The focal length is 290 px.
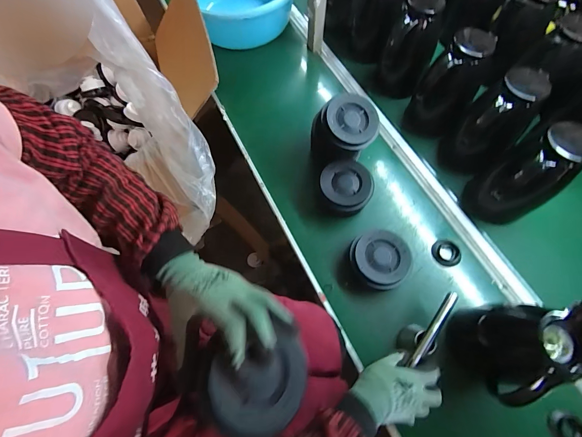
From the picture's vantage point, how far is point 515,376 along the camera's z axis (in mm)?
401

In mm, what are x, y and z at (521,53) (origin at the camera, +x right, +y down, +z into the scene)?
(465, -333, 587)

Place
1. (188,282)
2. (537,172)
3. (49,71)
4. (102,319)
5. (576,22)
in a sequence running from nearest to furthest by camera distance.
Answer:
(102,319), (188,282), (537,172), (576,22), (49,71)

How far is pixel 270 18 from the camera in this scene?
0.84 metres

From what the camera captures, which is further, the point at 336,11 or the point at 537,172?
the point at 336,11

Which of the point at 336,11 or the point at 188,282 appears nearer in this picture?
the point at 188,282

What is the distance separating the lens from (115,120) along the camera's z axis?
0.84 m

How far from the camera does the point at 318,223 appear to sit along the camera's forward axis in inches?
26.87

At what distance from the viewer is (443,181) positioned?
702 millimetres

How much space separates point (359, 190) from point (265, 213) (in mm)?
1025

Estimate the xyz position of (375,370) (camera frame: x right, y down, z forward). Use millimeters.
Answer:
(126, 226, 434)

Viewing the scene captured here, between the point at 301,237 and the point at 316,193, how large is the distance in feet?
0.38

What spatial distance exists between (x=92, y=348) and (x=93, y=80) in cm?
90.4

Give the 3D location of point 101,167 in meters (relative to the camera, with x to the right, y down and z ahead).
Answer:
(-0.243, -0.065, 0.373)

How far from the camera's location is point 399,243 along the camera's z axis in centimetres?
59.9

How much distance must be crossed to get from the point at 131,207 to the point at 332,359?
1.343 feet

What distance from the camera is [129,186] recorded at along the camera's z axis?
0.39 metres

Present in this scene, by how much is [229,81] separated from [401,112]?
21.22 inches

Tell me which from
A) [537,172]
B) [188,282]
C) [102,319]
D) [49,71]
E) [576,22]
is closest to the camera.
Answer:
[102,319]

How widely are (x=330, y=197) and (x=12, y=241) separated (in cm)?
52.7

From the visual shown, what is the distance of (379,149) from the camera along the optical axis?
2.438ft

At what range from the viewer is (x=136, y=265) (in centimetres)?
36.3

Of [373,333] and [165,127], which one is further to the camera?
[165,127]
